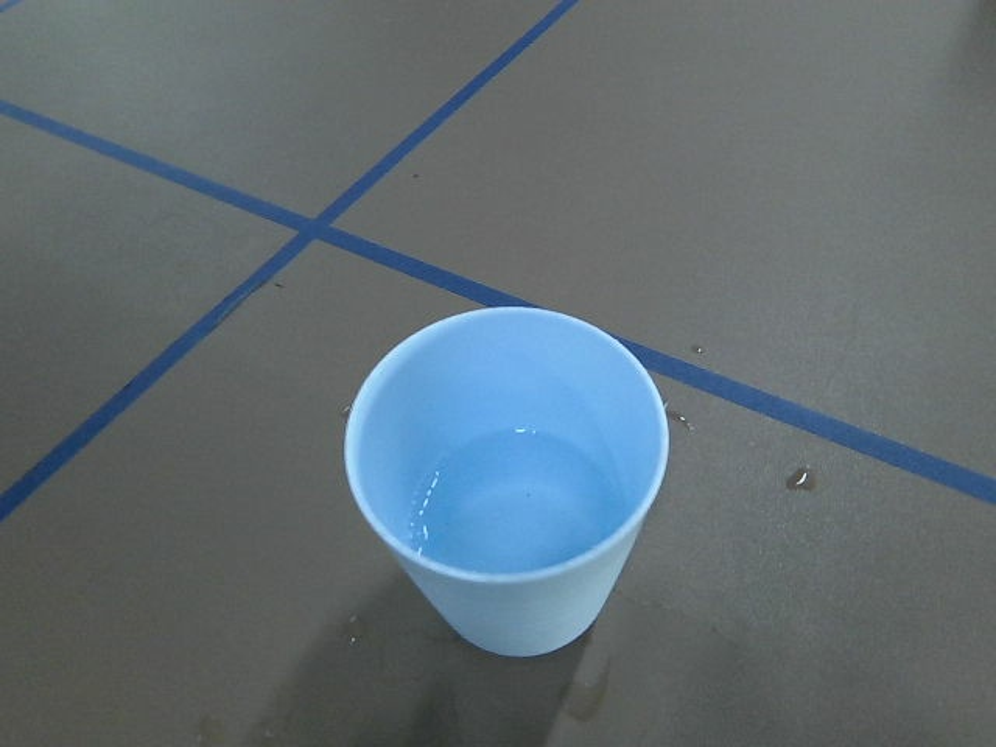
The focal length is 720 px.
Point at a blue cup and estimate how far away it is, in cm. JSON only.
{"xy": [506, 434], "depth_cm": 23.0}
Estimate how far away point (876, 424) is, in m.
0.26
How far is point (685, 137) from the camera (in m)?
0.38
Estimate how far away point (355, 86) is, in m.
0.43
